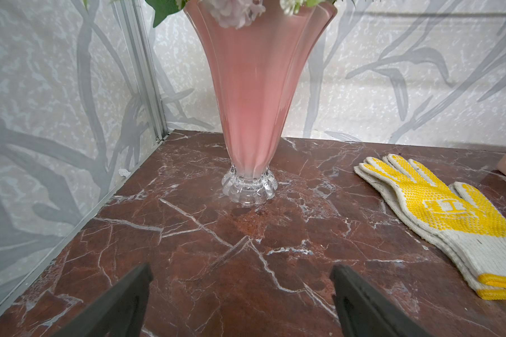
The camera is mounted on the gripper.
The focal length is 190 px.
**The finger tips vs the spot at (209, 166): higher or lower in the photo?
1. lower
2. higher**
1

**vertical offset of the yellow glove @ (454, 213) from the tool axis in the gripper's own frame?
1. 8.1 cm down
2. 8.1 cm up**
1

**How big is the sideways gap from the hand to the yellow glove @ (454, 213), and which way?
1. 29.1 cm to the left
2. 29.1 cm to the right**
2

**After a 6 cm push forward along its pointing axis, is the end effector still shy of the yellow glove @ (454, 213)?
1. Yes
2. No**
1

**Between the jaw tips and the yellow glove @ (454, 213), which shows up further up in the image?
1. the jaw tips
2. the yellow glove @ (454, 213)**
2

